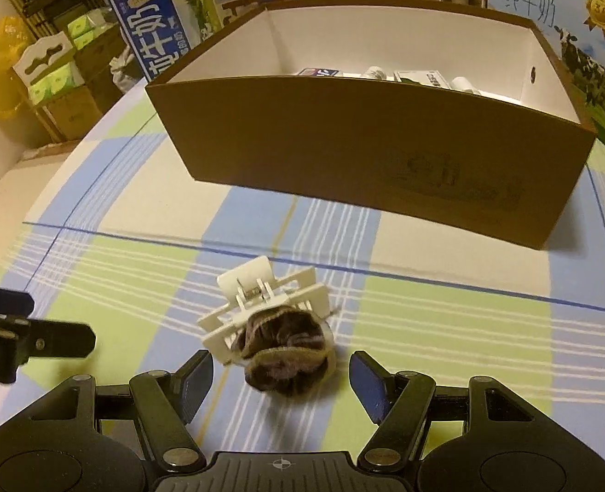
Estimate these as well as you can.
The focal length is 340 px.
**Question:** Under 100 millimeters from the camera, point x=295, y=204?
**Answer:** no

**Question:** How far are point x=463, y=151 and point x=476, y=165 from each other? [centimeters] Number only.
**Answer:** 1.4

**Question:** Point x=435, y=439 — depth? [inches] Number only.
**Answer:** 6.0

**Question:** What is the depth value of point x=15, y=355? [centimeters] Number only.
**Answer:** 9.7

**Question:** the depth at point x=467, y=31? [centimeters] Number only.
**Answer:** 31.5

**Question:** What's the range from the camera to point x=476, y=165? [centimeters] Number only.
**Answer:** 20.4

